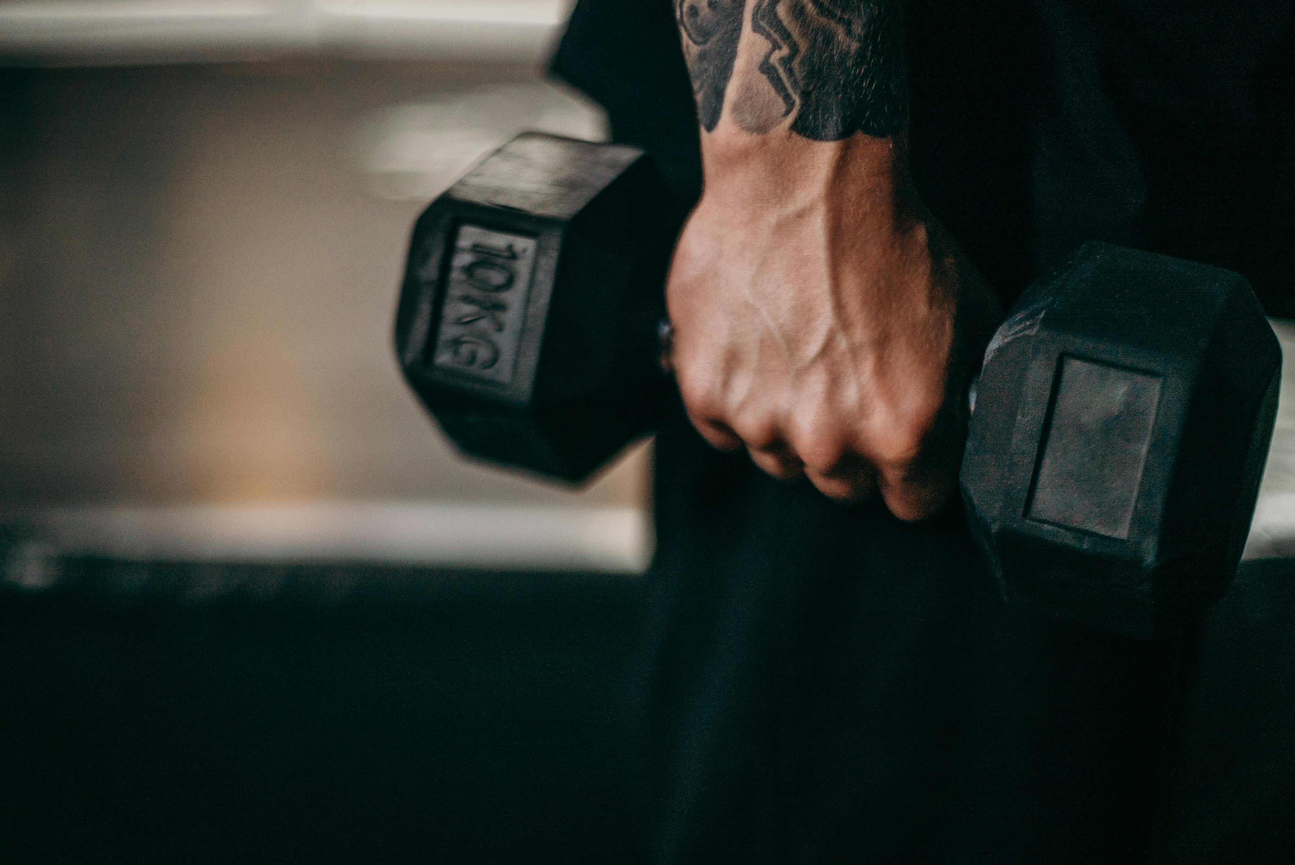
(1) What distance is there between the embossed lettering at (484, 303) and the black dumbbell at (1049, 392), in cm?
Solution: roughly 20.0 centimeters
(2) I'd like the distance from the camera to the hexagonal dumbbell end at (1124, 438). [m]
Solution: roughly 0.366 meters
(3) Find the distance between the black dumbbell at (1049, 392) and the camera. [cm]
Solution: roughly 37.4 centimeters
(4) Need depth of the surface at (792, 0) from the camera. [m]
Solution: roughly 0.394 meters
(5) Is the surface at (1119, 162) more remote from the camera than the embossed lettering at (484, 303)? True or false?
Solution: false
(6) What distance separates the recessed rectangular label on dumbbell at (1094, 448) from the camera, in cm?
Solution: roughly 37.0 centimeters
